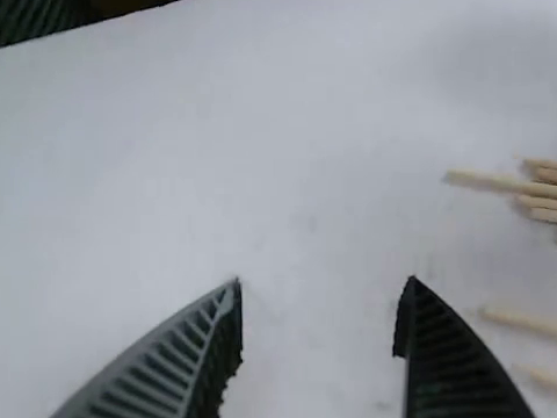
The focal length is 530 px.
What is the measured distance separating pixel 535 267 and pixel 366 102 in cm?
11.6

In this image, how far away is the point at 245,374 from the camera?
0.22 m

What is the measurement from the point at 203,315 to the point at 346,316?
4.73 inches

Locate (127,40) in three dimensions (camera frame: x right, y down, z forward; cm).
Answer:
(-10.4, -11.6, 35.7)

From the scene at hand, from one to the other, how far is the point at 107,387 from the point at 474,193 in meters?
0.19

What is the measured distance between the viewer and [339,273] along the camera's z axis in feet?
0.77

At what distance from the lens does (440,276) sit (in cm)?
22.6

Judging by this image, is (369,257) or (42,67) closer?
(369,257)

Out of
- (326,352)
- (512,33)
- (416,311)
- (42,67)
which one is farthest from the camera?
(42,67)

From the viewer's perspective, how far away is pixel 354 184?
0.26 m

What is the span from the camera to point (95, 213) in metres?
0.28

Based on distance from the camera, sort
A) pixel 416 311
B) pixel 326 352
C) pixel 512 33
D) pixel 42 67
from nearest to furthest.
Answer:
1. pixel 416 311
2. pixel 326 352
3. pixel 512 33
4. pixel 42 67

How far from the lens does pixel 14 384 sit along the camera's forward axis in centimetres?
24.1

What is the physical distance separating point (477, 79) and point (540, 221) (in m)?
0.09

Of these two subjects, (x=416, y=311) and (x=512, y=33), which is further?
(x=512, y=33)

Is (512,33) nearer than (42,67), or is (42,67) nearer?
(512,33)

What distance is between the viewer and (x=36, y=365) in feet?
0.80

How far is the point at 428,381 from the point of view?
9.6 cm

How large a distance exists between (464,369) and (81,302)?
0.665 feet

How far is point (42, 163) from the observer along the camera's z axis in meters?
0.31

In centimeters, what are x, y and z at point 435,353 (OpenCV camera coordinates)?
(3.0, 2.8, 10.4)

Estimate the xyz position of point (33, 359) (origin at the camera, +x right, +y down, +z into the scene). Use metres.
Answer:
(-0.114, 0.070, 0.245)
